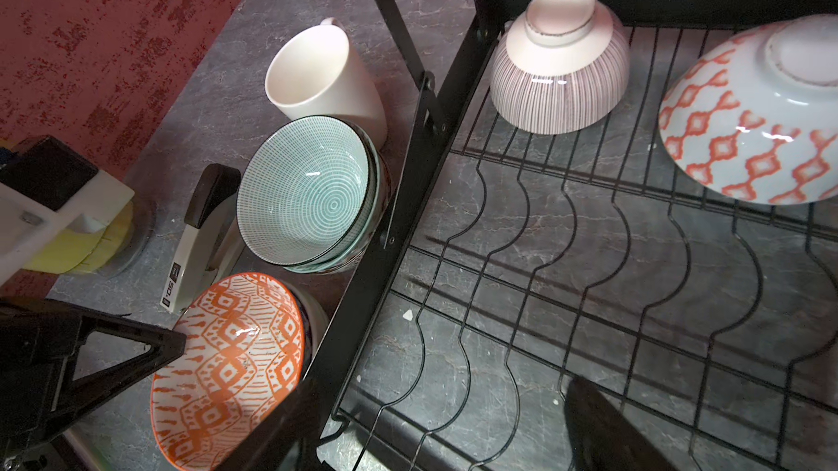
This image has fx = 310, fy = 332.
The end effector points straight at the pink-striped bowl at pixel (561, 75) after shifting 3.7 inches to the right and 2.9 inches up.
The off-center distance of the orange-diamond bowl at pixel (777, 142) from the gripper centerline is 7.5 inches to the right.
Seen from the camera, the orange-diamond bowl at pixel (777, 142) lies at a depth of 6.8 inches.
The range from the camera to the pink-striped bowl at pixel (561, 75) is 9.0 inches.
